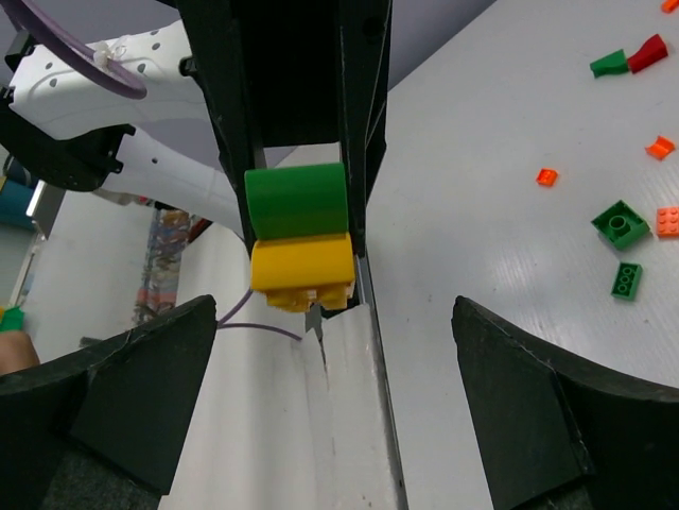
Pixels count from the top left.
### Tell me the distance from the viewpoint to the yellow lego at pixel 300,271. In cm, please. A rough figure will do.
About 13 cm

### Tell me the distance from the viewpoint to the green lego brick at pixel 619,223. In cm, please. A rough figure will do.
About 38 cm

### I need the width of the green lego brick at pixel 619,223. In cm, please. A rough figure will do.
About 4 cm

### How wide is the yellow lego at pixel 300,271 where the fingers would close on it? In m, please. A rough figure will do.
About 0.03 m

